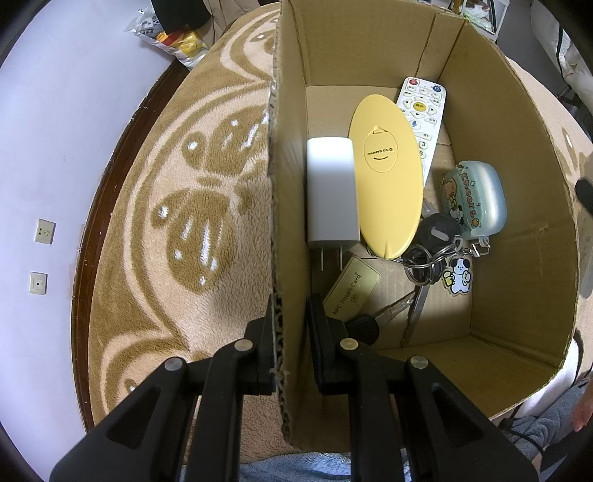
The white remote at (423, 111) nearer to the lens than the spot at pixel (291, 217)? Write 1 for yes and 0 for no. 0
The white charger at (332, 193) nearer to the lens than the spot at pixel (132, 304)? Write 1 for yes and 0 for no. 1
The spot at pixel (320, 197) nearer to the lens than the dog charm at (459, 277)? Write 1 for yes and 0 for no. 1
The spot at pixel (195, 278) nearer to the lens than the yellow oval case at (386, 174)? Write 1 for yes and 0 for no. 0
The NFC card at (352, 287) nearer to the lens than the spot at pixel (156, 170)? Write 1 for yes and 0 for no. 1
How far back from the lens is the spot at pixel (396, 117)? Approximately 5.6 in.
